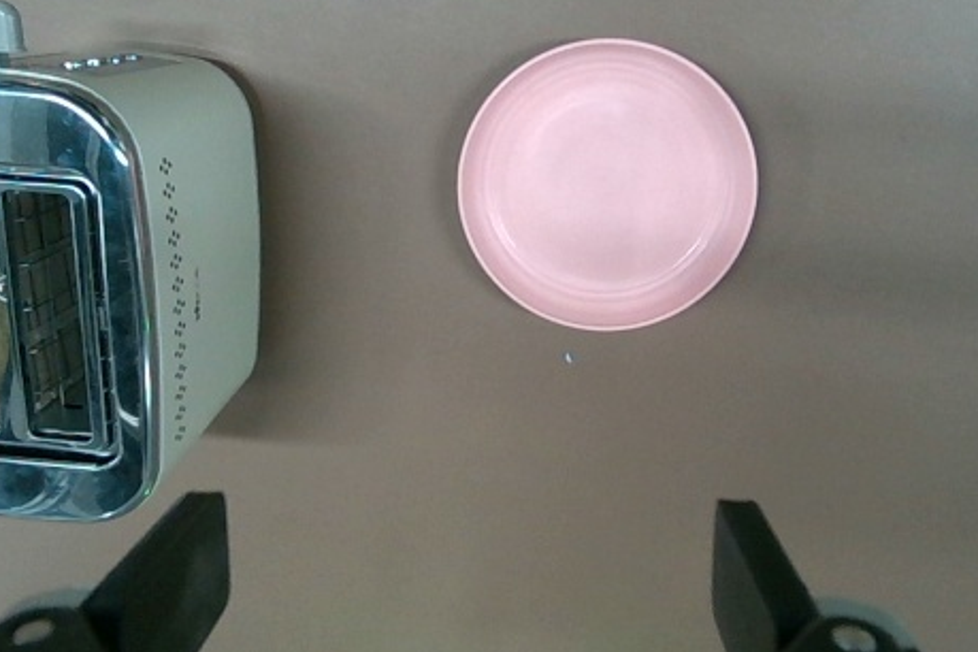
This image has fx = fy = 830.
Operator: Let me know whether the pink plate exceeds 93 mm in width. Write 1 for yes and 0 for no.
Robot: 1
Operator: Find the distance between the pink plate and the camera. (Unit: millimeters)
Robot: 568
